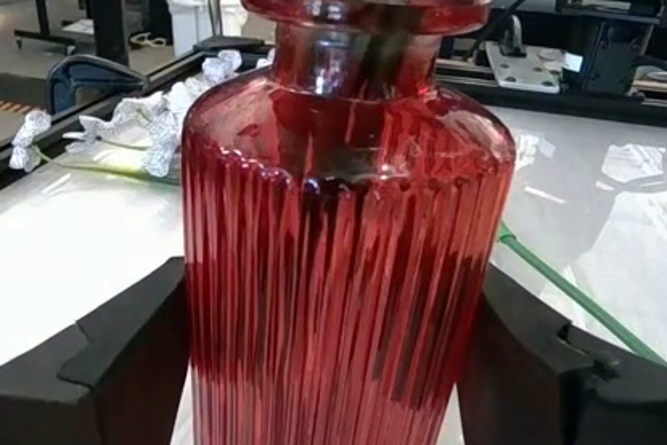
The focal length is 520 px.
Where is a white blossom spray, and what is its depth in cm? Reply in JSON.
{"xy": [161, 145], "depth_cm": 29.6}
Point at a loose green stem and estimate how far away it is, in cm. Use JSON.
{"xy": [577, 298], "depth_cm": 21.5}
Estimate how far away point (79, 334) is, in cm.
7.1
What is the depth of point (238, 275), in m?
0.078
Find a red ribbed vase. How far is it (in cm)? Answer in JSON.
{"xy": [343, 249], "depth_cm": 7.0}
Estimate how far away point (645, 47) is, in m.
0.414
